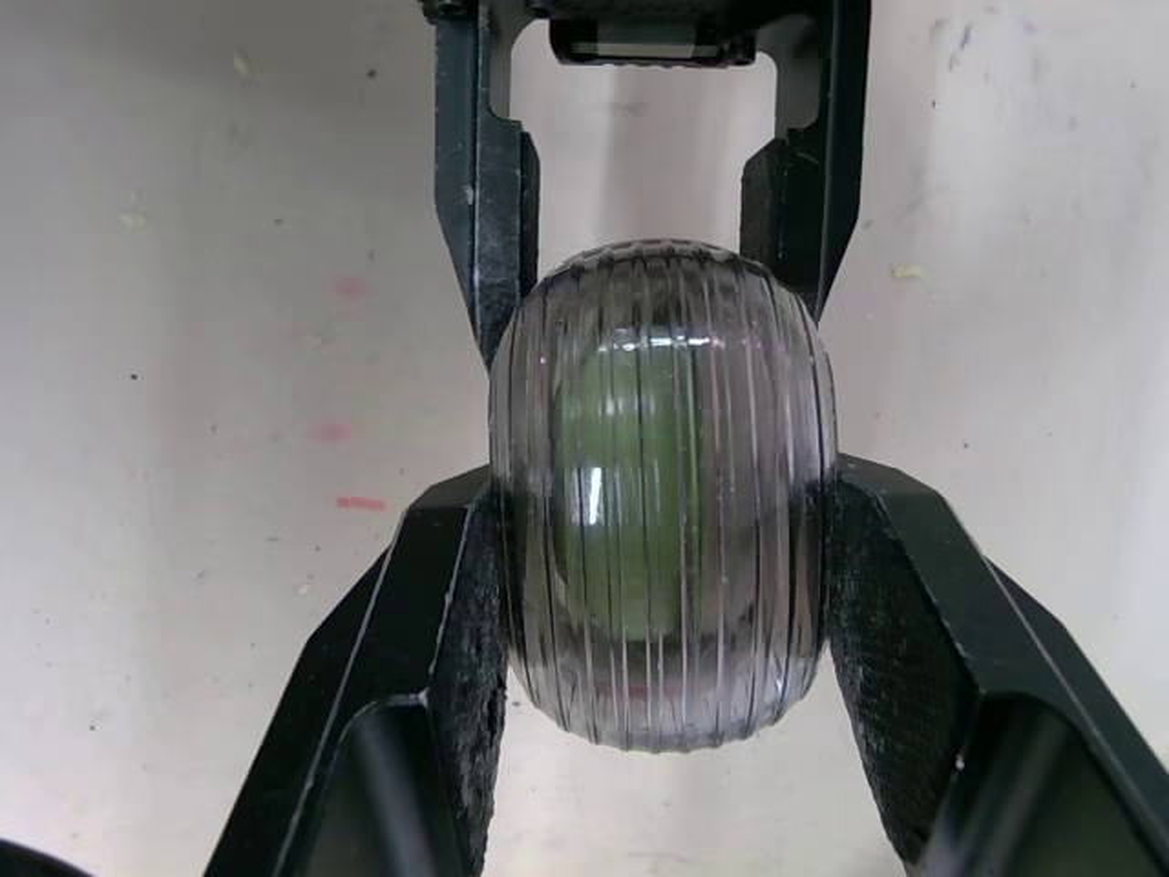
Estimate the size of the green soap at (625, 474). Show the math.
Physical size ≈ 3.4 cm
Edge pixels: (625, 344), (625, 636)
Size in the image = 636 - 344 = 292 px
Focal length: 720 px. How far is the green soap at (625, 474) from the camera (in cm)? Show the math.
Depth = focal length × physical size / size in the image = 720 × 3.4 / 292 = 8.4 cm
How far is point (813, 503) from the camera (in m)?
0.09
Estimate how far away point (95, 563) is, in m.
0.17
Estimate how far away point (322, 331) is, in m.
0.17
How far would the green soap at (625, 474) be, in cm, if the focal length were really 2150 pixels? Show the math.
Depth = focal length × physical size / size in the image = 2150 × 3.4 / 292 = 25.0 cm
